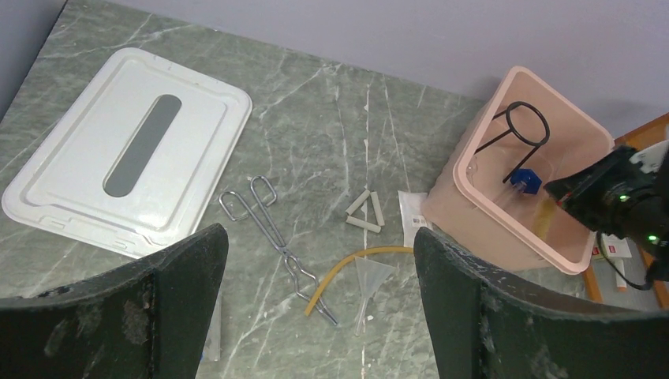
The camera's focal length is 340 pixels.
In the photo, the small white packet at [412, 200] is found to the right of the gripper.
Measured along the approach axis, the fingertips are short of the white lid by 239 millimeters.
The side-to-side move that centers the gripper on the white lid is 289 millimeters left.
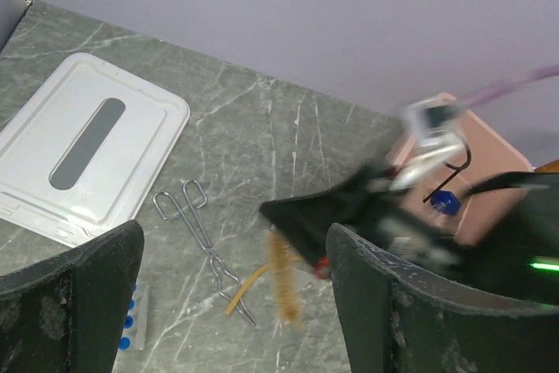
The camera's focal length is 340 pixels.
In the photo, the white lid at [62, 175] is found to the left of the gripper.
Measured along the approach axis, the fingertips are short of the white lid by 224 millimeters.
